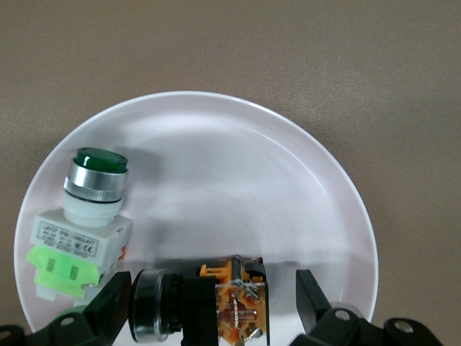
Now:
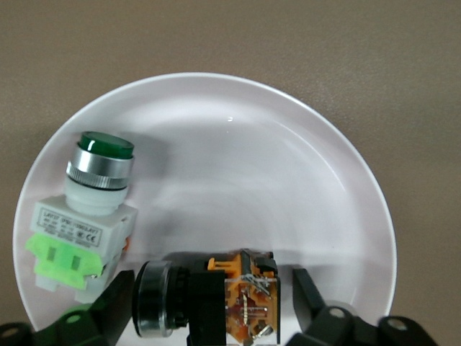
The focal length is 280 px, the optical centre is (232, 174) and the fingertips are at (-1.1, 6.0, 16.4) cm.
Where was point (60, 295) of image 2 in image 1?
[60, 304]
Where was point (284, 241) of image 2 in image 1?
[273, 246]
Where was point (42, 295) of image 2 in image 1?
[42, 304]
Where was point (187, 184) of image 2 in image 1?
[179, 195]
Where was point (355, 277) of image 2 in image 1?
[342, 280]
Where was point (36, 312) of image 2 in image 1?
[36, 321]
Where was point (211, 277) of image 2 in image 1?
[203, 283]
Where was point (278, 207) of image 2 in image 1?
[266, 214]
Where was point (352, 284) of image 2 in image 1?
[339, 286]
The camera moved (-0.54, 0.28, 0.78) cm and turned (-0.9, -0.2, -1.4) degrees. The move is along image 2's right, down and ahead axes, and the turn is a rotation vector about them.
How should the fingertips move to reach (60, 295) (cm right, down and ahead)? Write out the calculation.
Same point in image 1: (60, 304)
Lens distortion: small
Without the rotation = (60, 304) rotated by (0.9, 0.2, 1.4) degrees = (59, 294)
Shift in x = 59 - 60 = -1 px, too small to triangulate
Estimated depth: about 15.1 cm
Right of the camera: about -9.4 cm
Down from the camera: about 6.7 cm
From the fingertips = (right, down, depth) - fingertips = (-9.4, 6.7, 15.1) - (-1.1, 6.0, 16.4) = (-8.3, 0.7, -1.3) cm
Would the fingertips close on that exact spot? no
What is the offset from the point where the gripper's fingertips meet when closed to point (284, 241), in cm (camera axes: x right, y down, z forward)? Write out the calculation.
Same point in image 1: (273, 246)
Lens distortion: small
Without the rotation = (273, 246) rotated by (0.9, 0.2, 1.4) degrees = (272, 242)
Shift in x = 272 - 284 = -12 px
Pixels from centre = 272 - 232 = 40 px
Depth = (focal length * move right - pixels from centre * move ahead) / shift = (280 * (-0.54) - 40 * 0.78) / (-12) = (-151.2 - 31.2) / (-12) = -182.4 / (-12) = 15.2 cm
Right of the camera = (x - centre x) * depth / focal length = (284 - 232) * 15.2 / 280 = 2.8 cm
Down from the camera = (y - centre y) * depth / focal length = (241 - 174) * 15.2 / 280 = 3.6 cm
From the fingertips = (right, down, depth) - fingertips = (2.8, 3.6, 15.2) - (-1.1, 6.0, 16.4) = (3.9, -2.4, -1.2) cm
Would the fingertips close on that exact spot? no
